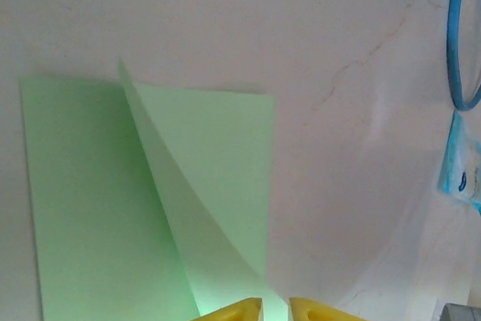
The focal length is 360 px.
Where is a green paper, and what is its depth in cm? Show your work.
Position in the image: (115, 288)
Edge pixels: (35, 240), (168, 227)
Apparent size = sqrt((168 - 35)^2 + (240 - 227)^2) = 134 px
Real size: about 4.4 cm
Depth = focal length * real size / apparent size = 360 * 4.4 / 134 = 11.8 cm
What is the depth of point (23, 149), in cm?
9.8
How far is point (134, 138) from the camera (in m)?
0.122
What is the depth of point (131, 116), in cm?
12.0
